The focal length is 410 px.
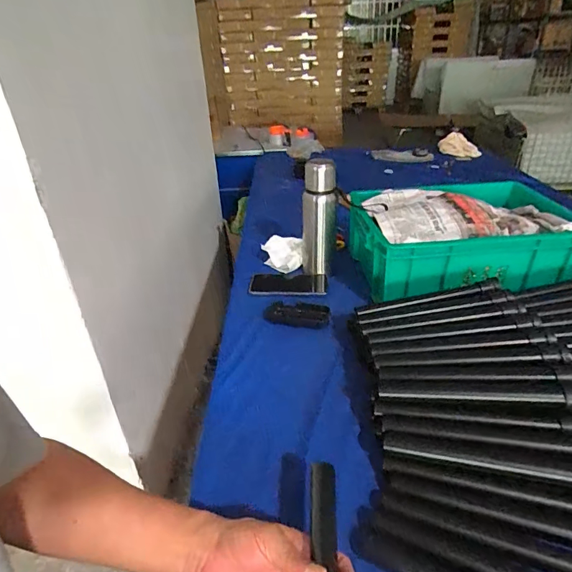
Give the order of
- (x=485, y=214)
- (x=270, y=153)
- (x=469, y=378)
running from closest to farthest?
(x=469, y=378)
(x=485, y=214)
(x=270, y=153)

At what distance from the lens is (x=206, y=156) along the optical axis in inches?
58.96

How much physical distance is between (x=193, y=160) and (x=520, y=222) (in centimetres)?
113.3

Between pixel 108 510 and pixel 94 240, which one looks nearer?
pixel 108 510

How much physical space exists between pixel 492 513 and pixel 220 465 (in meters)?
0.307

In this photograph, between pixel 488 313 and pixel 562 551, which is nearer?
pixel 562 551

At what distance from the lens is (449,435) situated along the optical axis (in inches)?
18.90

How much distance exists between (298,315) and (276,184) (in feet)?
2.612

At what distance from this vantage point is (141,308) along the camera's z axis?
108.4 centimetres

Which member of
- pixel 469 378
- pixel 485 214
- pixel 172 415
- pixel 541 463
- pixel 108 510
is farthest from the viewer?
pixel 172 415

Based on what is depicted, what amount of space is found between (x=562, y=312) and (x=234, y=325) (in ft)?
1.750

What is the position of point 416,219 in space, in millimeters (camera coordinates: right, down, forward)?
(245, -124, 769)

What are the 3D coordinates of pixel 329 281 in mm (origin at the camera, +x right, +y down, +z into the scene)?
(92, -9, 874)

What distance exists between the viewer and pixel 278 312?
2.478 ft

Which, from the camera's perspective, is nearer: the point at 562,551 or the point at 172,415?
the point at 562,551

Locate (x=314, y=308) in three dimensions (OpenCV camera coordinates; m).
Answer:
(0.053, 0.042, 0.752)

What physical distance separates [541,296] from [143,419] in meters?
0.963

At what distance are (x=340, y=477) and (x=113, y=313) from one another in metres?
0.656

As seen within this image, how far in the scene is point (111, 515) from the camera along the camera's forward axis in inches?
14.90

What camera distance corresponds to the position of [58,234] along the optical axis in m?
0.741

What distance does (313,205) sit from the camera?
2.678ft

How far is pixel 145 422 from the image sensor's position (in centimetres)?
109.7

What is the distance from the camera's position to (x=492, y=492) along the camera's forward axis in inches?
17.34
